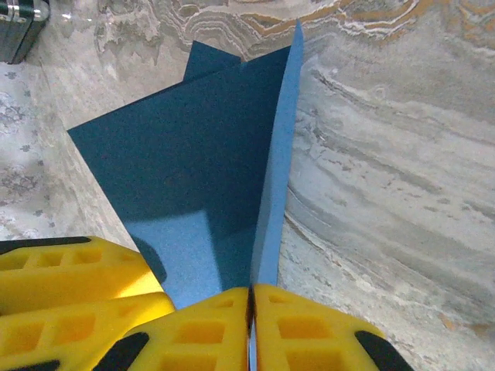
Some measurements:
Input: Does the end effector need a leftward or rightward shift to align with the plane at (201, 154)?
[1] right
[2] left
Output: [2] left
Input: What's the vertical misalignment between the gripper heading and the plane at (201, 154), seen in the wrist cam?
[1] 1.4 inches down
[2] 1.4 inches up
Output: [2] 1.4 inches up
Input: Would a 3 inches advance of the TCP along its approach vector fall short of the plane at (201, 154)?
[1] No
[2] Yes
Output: [1] No
